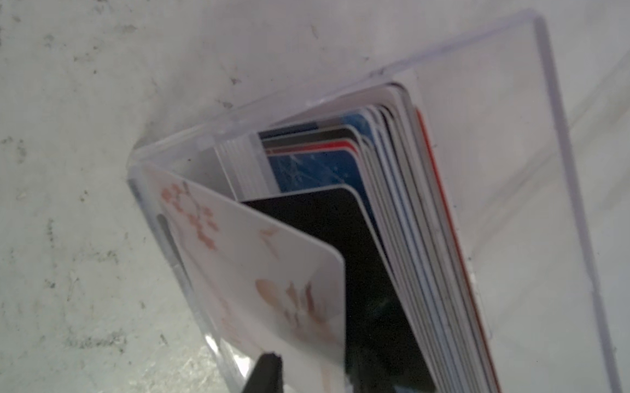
Which one is farther, camera-wise: the surface at (x=625, y=301) or the surface at (x=242, y=22)? Answer in a sentence.

Between the surface at (x=625, y=301) and the surface at (x=242, y=22), the greater distance from the camera belongs to the surface at (x=625, y=301).

Can you tell how far the surface at (x=442, y=82) is from the camera? Answer in a sentence.

In camera coordinates, the surface at (x=442, y=82) has a depth of 14.0 centimetres.

How far apart are the surface at (x=76, y=308) and the surface at (x=625, y=301) in real space, point to point? Answer in a sentence.

Measured in 3D, the distance from the surface at (x=76, y=308) to the surface at (x=625, y=301) is 23.9 centimetres.

What's the depth of the surface at (x=496, y=159) in this frame? Answer in a sentence.

From where the picture was taken, the surface at (x=496, y=159) is about 15.1 centimetres away.

Camera distance of the surface at (x=83, y=361)? Answer in a sentence.

From the viewpoint of this photo, the surface at (x=83, y=361) is 15.3 centimetres away.

